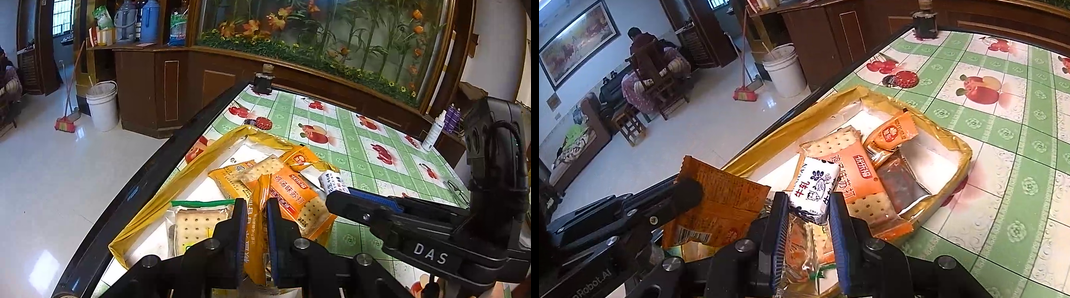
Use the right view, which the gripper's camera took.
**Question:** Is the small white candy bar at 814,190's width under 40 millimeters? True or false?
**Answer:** True.

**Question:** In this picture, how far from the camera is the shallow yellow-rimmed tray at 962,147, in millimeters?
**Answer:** 202 millimeters from the camera.

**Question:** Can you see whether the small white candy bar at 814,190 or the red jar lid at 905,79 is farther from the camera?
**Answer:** That's the red jar lid.

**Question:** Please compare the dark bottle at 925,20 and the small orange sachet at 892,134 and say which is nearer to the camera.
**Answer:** The small orange sachet sits closer.

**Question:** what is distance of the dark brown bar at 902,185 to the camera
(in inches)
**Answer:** Depth: 8.2 inches.

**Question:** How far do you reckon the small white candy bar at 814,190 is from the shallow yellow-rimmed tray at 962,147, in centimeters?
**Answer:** Just about 17.2 centimeters.

